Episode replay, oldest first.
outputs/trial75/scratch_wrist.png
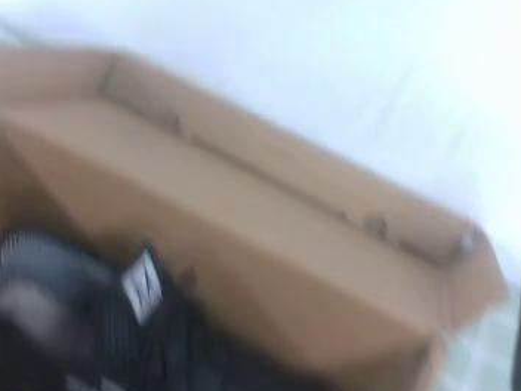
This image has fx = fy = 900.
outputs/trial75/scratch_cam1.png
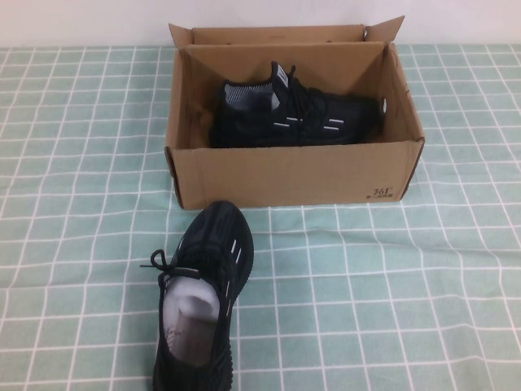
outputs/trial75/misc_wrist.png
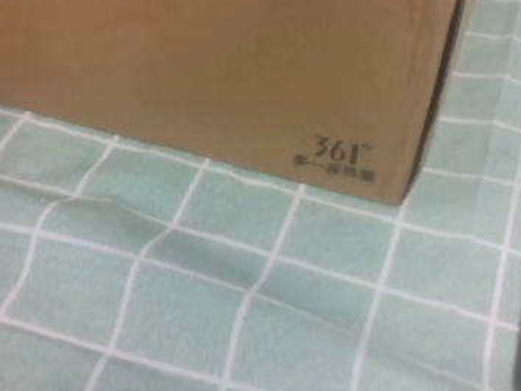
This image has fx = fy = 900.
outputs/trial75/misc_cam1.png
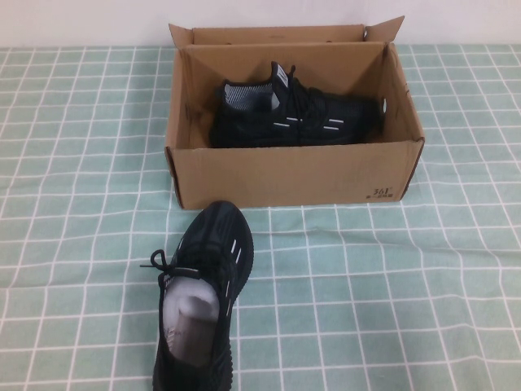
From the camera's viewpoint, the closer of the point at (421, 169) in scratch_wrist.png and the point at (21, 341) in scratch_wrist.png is the point at (21, 341) in scratch_wrist.png.
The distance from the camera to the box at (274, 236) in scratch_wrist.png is 0.57 meters.
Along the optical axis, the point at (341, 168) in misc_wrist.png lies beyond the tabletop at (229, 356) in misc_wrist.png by 0.06 meters.
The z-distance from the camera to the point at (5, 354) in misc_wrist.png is 0.35 meters.
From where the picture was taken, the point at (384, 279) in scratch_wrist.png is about 0.58 meters away.
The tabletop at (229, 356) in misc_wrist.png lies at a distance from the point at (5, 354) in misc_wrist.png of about 0.09 meters.
